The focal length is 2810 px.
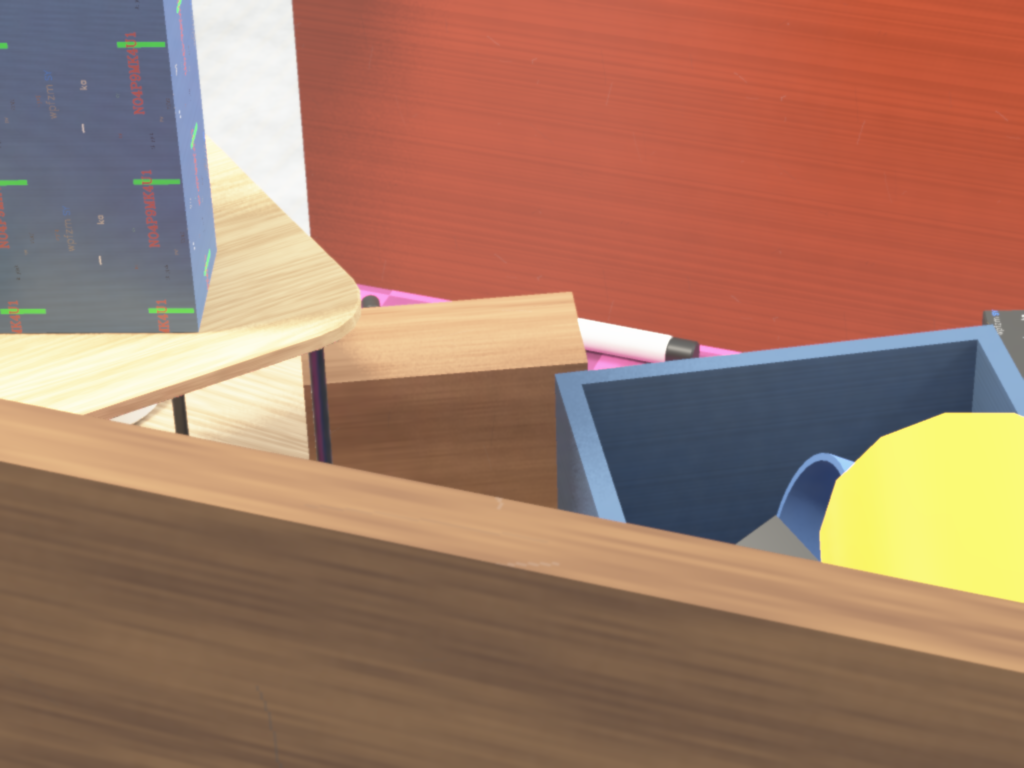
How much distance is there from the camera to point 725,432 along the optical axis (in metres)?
1.260

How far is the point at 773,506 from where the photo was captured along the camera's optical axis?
1.288m

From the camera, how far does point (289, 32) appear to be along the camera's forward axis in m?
3.235

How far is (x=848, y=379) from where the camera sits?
1.254 meters

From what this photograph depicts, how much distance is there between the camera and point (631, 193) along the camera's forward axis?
1772mm

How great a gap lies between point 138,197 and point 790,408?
32.7 cm

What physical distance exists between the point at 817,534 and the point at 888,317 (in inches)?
22.34

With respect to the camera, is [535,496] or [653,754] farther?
[535,496]

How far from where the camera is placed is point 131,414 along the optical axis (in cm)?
141.5

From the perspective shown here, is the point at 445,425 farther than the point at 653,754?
Yes

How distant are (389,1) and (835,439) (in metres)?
0.595

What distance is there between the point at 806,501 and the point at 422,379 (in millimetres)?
201

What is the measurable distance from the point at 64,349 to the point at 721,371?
0.296m

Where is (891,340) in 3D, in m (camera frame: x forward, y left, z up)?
(1.254, -0.170, 0.019)

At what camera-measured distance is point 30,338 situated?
1.129 meters

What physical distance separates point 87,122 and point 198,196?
0.228ft

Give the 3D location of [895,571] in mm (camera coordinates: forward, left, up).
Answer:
(704, -96, -47)

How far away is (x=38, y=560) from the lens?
23.08 inches

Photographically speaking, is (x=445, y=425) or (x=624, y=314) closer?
(x=445, y=425)

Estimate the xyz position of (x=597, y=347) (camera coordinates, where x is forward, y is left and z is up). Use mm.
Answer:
(1461, -45, 19)

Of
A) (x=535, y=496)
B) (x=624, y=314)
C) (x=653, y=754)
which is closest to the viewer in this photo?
(x=653, y=754)

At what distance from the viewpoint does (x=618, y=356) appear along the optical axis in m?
1.465

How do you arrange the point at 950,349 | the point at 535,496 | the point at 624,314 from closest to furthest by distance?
1. the point at 950,349
2. the point at 535,496
3. the point at 624,314
